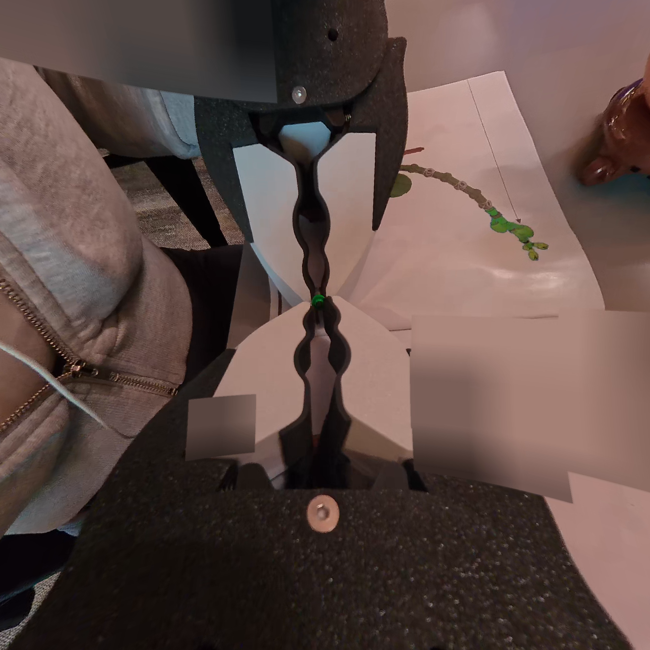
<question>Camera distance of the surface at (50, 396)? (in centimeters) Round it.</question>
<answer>14 cm</answer>
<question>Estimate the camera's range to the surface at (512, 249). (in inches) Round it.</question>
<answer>6 in</answer>
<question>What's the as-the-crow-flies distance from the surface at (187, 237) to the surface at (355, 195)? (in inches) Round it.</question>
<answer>50 in</answer>
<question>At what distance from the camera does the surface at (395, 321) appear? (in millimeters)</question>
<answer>154 mm</answer>
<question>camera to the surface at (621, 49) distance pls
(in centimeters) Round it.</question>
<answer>19 cm</answer>
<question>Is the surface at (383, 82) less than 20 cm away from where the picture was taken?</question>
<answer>yes</answer>
